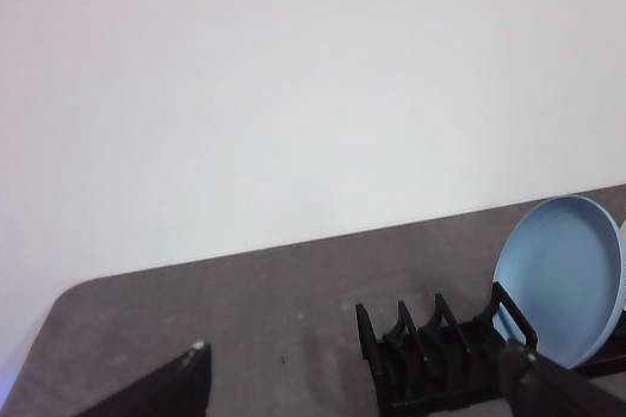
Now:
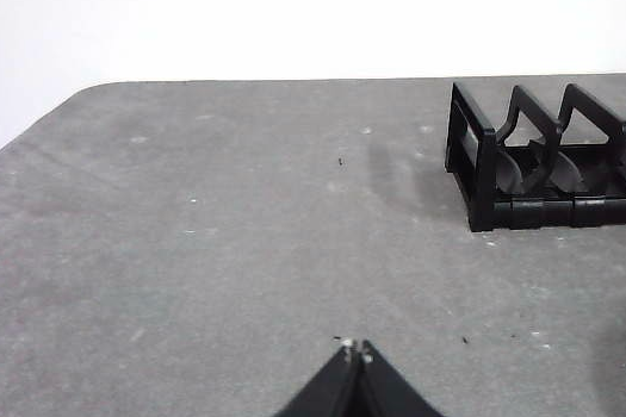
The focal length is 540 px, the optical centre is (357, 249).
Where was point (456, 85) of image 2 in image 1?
[357, 304]
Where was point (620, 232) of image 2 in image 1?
[482, 411]
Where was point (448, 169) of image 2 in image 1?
[363, 358]
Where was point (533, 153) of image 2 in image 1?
[422, 339]
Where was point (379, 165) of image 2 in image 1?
[312, 359]
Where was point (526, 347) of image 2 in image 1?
out of view
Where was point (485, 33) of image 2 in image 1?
[384, 197]
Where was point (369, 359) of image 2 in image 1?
on the gripper
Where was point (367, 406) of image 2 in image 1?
on the gripper
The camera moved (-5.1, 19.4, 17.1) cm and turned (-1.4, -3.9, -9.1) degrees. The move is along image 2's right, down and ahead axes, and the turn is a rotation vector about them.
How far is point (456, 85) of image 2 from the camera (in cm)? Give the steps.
Same point in image 1: (357, 304)
Lens distortion: small
With the camera's turn undone = (357, 304) rotated by (1.4, 3.9, 9.1) degrees = (386, 293)
Parallax in y = 293 - 85 = 208 px
Pixels from centre = 293 - 249 = 44 px
Depth = (focal length × move down - pixels from centre × move ahead) / parallax = (540 × 19.4 - 44 × 17.1) / 208 = (10476 - 752.4) / 208 = 9723.6 / 208 = 46.7 cm
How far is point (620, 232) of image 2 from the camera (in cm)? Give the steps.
Same point in image 1: (482, 411)
Lens distortion: small
With the camera's turn undone = (482, 411) rotated by (1.4, 3.9, 9.1) degrees = (494, 420)
Parallax in y = 420 - 232 = 188 px
Pixels from centre = 420 - 249 = 171 px
Depth = (focal length × move down - pixels from centre × move ahead) / parallax = (540 × 19.4 - 171 × 17.1) / 188 = (10476 - 2924.1) / 188 = 7551.9 / 188 = 40.2 cm
